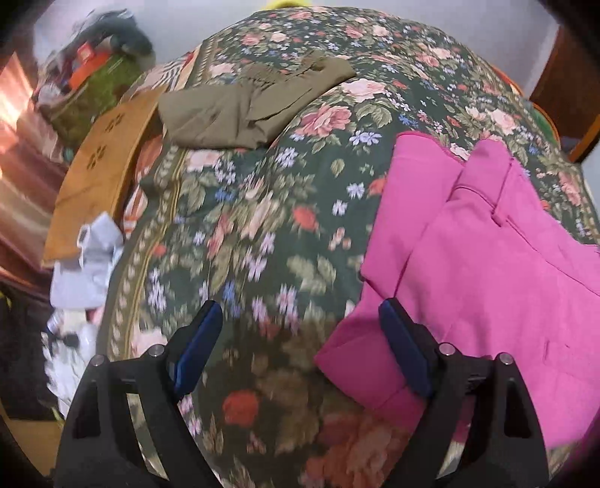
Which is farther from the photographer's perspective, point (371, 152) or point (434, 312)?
point (371, 152)

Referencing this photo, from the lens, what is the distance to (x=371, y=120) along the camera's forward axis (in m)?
0.206

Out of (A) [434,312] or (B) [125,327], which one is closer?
(A) [434,312]

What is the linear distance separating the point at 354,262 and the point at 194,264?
171mm

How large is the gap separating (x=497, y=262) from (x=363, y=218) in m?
0.090

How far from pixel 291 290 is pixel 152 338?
0.165 metres

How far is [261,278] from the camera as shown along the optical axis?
5.53 inches

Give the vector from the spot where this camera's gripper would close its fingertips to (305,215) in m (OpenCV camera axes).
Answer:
(0.003, -0.053, 0.026)

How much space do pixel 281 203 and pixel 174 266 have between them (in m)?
0.147

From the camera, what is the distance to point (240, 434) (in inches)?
3.76

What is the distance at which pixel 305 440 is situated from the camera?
84mm

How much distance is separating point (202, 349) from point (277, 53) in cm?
57.4

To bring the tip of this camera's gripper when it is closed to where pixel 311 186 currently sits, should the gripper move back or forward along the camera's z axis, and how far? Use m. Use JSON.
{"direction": "forward", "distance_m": 0.043}

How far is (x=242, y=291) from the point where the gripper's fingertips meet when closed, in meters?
0.042

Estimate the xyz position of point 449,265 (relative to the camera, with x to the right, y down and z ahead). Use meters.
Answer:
(0.072, 0.011, 0.096)

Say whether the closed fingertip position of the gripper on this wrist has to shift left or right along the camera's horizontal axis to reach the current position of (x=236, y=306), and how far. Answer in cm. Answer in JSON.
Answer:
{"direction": "left", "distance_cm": 4.4}

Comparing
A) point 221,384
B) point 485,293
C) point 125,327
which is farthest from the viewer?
point 125,327

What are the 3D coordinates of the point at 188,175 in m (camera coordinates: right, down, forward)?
(-0.147, -0.087, 0.268)

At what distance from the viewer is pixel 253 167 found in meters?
0.312

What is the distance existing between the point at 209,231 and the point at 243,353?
0.154 metres

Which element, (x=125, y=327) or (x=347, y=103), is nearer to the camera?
(x=125, y=327)

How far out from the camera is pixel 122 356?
16.4cm

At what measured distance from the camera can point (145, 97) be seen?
1.491 feet

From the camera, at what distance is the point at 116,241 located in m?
0.310

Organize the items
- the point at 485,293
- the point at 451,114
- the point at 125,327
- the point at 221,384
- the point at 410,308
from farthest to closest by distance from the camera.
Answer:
1. the point at 451,114
2. the point at 125,327
3. the point at 221,384
4. the point at 410,308
5. the point at 485,293

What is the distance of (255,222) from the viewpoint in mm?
175

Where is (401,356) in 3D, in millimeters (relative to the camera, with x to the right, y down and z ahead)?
(40, 45, 77)
